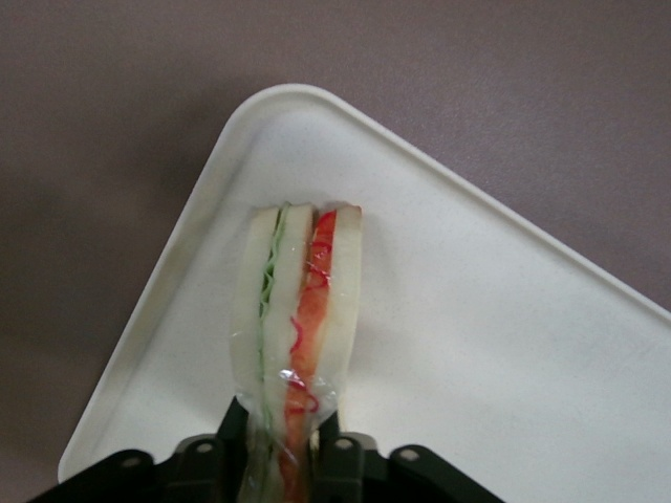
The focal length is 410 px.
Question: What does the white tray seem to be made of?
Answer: Probably plastic

Question: Give the depth of the wrapped sandwich at (297, 314) relative to the camera. Use inches.
Answer: 5.6 inches.

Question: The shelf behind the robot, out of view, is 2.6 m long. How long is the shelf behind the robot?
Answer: 2.6 m

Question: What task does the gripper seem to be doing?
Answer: Picking up or placing a sandwich

Question: From where this photo was taken, how far away is pixel (321, 150), in inches?
Answer: 7.2 inches.

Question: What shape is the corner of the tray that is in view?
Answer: The tray's corner is rounded.

